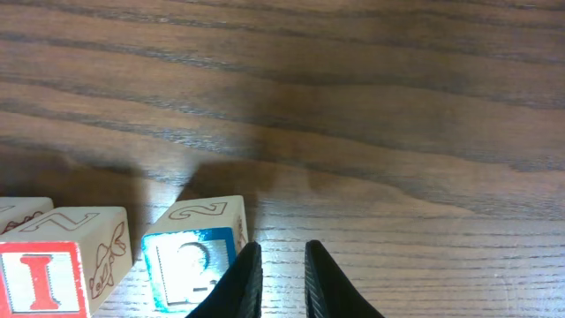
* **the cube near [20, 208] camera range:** 106 mm
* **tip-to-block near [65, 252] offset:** left by 68 mm; up by 6 mm; back by 3 mm
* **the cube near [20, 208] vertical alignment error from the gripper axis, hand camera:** up by 10 mm
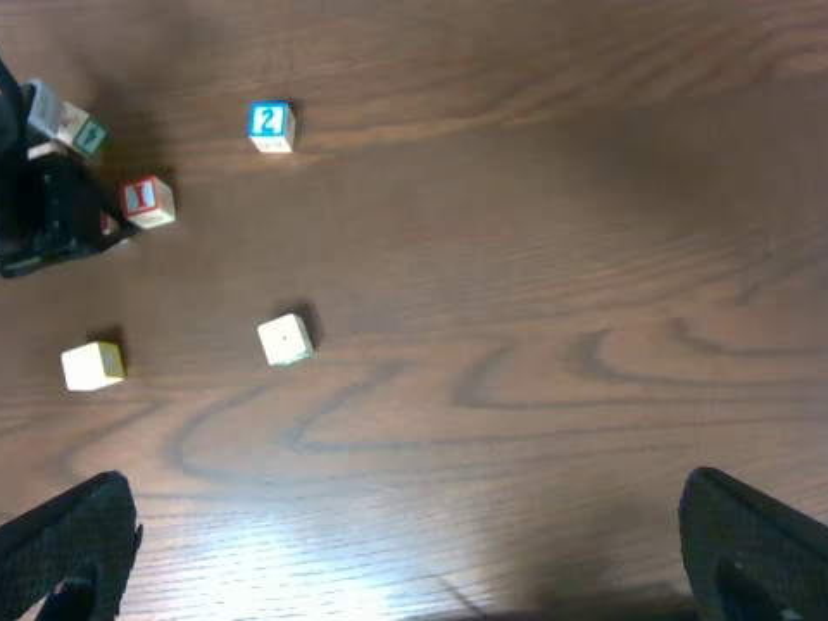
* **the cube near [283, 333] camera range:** 423 mm
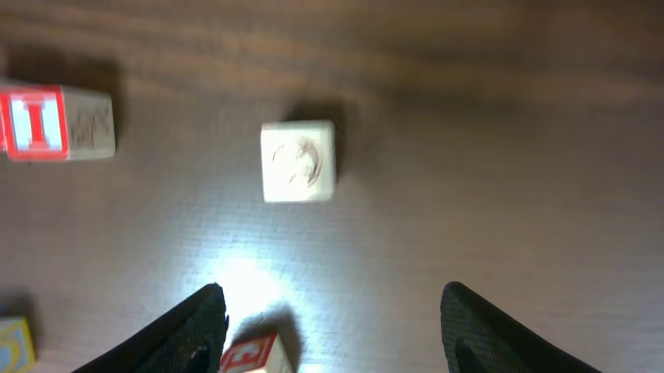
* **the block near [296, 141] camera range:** 139 mm
